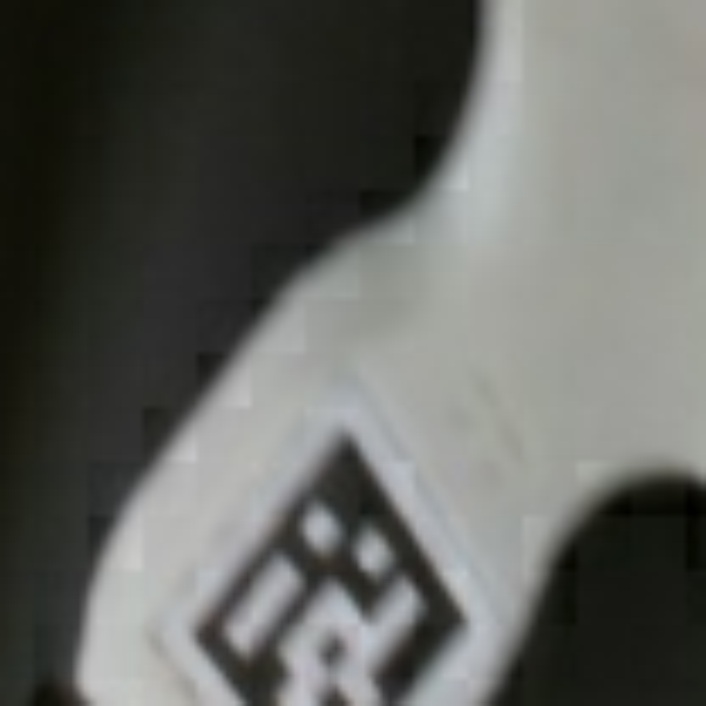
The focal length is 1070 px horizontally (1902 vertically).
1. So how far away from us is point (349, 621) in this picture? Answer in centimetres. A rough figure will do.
11
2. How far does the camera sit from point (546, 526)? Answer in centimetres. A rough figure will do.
11
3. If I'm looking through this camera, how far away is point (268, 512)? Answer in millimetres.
105
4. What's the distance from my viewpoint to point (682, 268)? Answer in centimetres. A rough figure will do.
10
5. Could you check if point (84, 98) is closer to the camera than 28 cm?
Yes
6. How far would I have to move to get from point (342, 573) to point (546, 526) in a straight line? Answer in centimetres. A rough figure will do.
2
